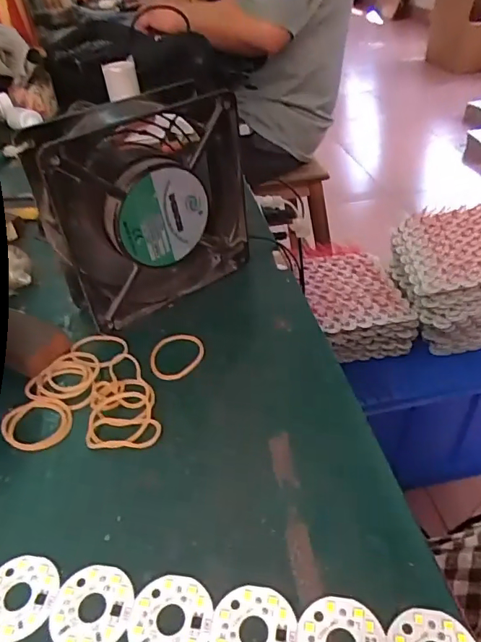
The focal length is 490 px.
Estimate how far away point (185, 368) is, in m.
0.288
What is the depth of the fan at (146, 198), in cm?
30.8
